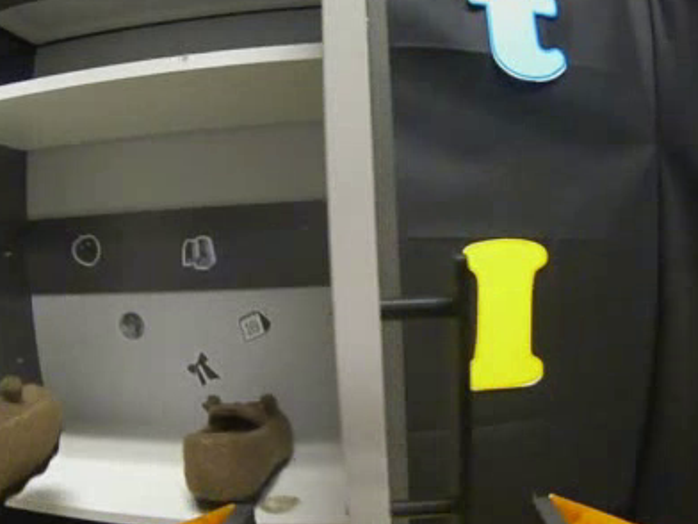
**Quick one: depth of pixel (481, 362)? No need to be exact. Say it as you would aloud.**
One thousand seventy-three millimetres

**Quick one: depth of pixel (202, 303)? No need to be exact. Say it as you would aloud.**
Seven hundred fifty-five millimetres

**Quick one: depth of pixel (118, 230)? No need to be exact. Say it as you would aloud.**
Seven hundred fifty-four millimetres

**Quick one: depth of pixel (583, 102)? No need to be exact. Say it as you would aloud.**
One thousand seventy-six millimetres

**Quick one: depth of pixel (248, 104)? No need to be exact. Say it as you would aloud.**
Six hundred thirteen millimetres

